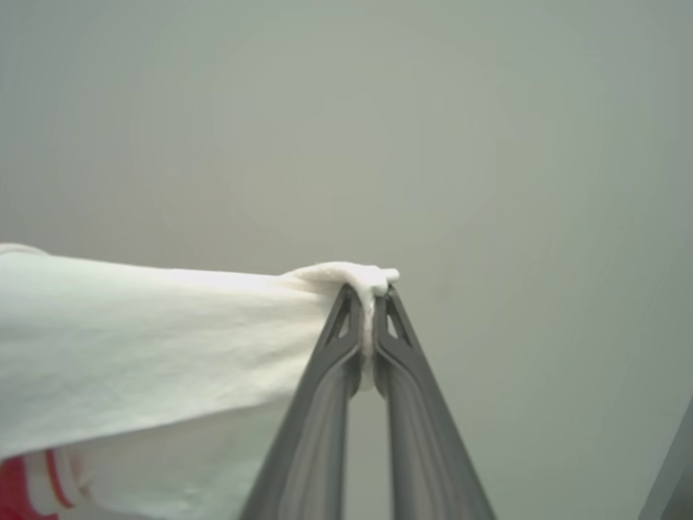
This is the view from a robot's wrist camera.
The distance between the camera and the point at (110, 148) comes out to 291 millimeters.
A string stretched from the point at (84, 120) to the point at (187, 256) would measure 136 millimeters.
Measured from the camera, the point at (187, 256) is 312 millimeters away.
From the viewpoint of this photo, the point at (84, 120) is 286 millimeters away.
Between the point at (110, 148) and the point at (471, 319), the distance is 342 millimeters.
The depth of the point at (429, 316) is 318 millimeters.
The point at (471, 319) sits 316 millimeters from the camera.
